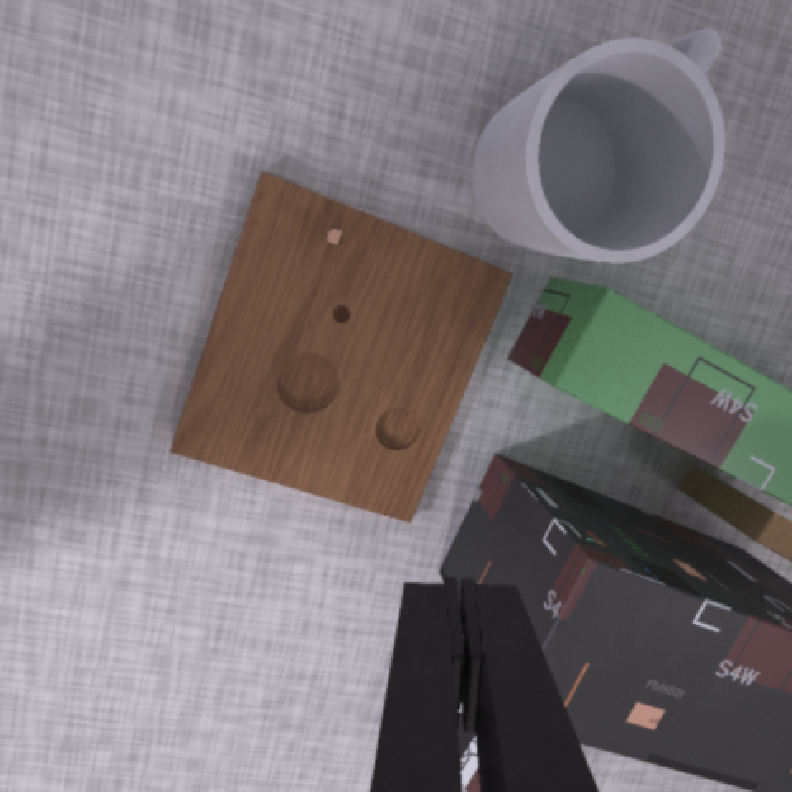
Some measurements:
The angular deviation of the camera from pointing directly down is 17°.
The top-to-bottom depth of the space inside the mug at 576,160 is 0.073 metres.
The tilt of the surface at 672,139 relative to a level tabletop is 89°.
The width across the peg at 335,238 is 0.007 metres.
